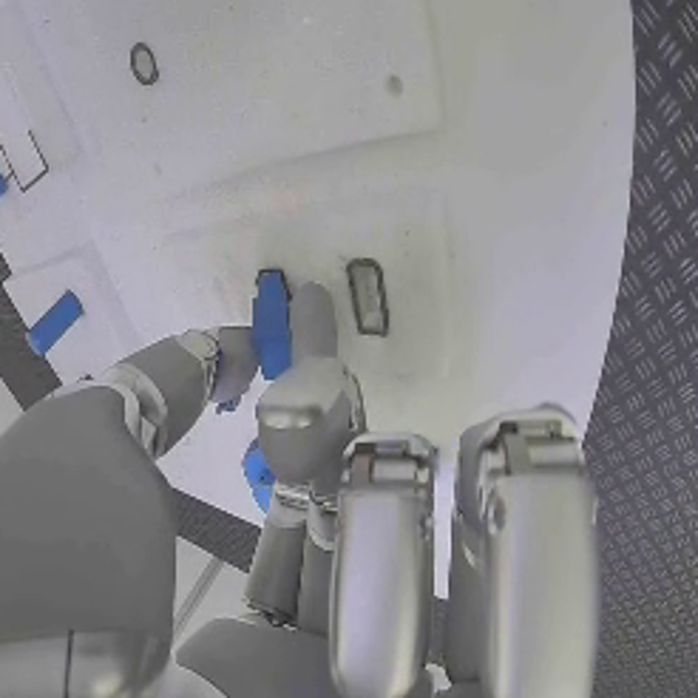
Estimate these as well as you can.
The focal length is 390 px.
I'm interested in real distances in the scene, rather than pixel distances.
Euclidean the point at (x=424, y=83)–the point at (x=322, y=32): 26 mm
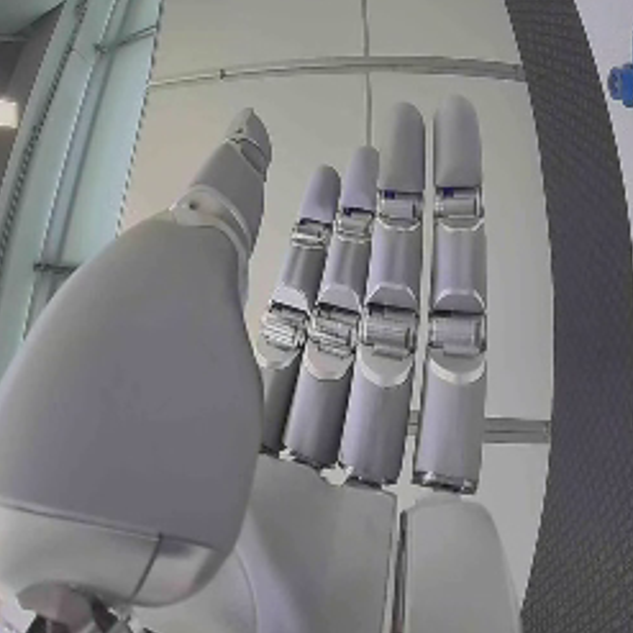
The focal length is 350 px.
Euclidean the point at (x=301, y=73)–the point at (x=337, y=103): 160 mm
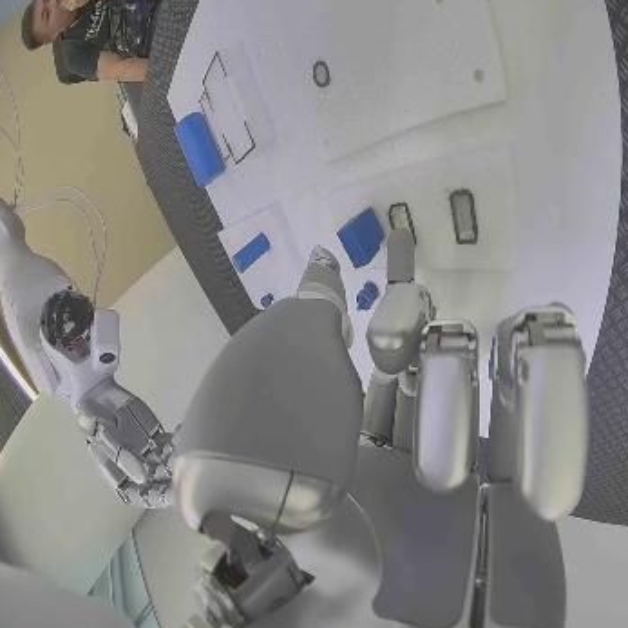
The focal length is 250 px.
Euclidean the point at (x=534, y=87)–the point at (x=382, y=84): 66 mm
